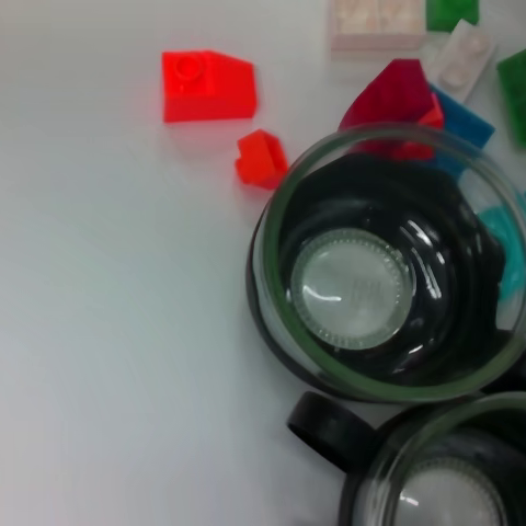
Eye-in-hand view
<question>What distance separates the white block at x=455, y=71 from the black handle at x=318, y=421? Use centimetres.</question>
<answer>Straight line: 14 cm.</answer>
<question>Report the depth value at the green block at x=521, y=70. Use centimetres.</question>
<answer>Depth: 23 cm.</answer>
<question>How far back from the lens is the black handle at x=318, y=421? Use centimetres.</question>
<answer>Estimated at 18 cm.</answer>
<question>What's the depth to the white block at x=455, y=71? Use centimetres.</question>
<answer>Approximately 24 cm.</answer>
